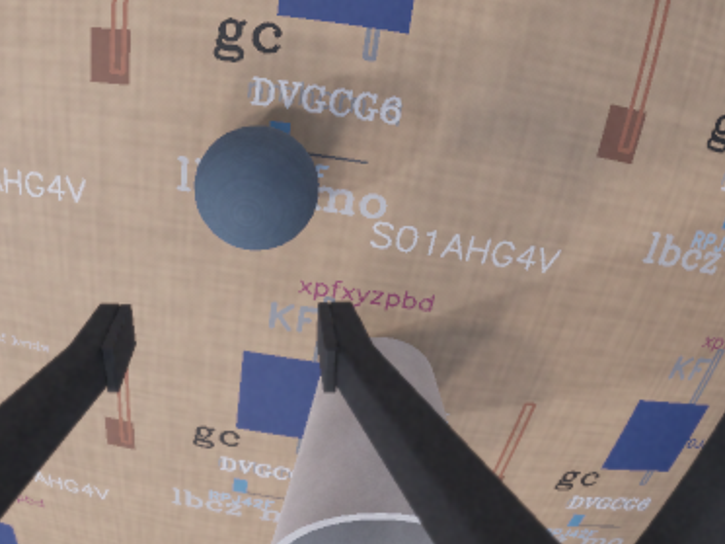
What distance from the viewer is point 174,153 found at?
0.744ft

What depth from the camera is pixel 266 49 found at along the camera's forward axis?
0.208 meters

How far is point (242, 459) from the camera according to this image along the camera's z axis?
1.015 ft

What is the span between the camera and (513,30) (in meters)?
0.204

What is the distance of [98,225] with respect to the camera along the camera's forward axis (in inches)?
9.53

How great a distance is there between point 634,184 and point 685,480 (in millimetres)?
704

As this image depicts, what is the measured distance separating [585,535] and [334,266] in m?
0.238

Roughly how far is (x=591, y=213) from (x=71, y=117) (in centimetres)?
20.7

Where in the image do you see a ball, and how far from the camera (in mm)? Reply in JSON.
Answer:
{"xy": [256, 188], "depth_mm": 190}

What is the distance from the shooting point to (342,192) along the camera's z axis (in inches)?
9.26

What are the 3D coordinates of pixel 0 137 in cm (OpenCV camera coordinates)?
(-14.6, -5.4, 22.1)

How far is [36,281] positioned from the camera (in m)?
0.256

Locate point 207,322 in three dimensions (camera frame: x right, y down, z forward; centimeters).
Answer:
(-6.7, 2.2, 26.6)

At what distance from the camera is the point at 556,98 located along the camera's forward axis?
0.217 meters
